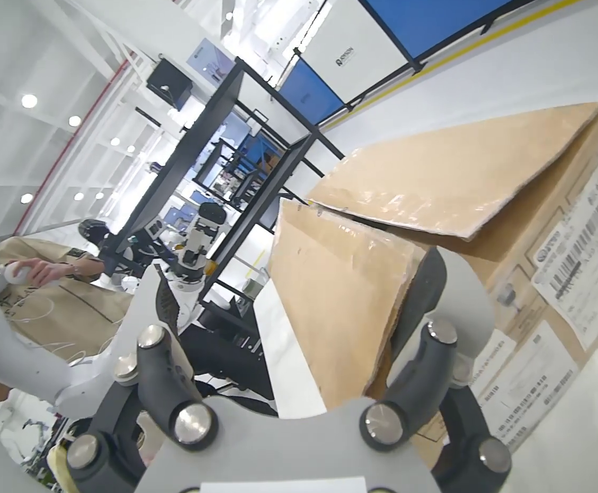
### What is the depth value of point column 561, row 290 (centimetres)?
15.0 centimetres or so.

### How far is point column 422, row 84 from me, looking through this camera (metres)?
About 2.301 metres.

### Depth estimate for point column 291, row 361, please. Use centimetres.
Maybe 50.7 centimetres.

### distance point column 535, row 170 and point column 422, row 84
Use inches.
110.4 inches or so.

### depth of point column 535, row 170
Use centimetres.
Roughly 12.4 centimetres from the viewpoint.

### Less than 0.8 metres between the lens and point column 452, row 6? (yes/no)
no

